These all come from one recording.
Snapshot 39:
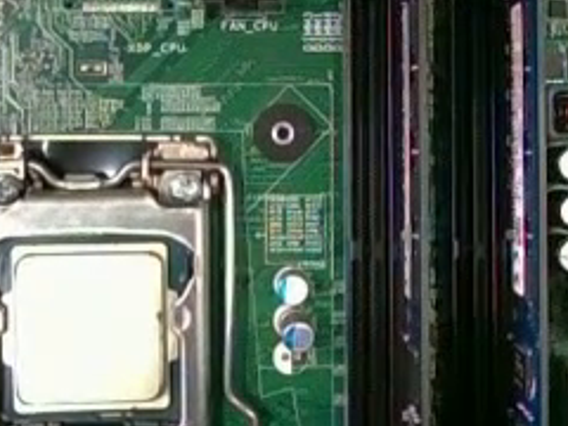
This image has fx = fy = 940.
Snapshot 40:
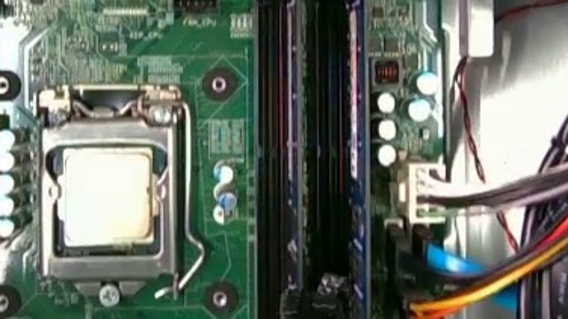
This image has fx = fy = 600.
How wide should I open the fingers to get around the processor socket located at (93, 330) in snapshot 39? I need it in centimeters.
3
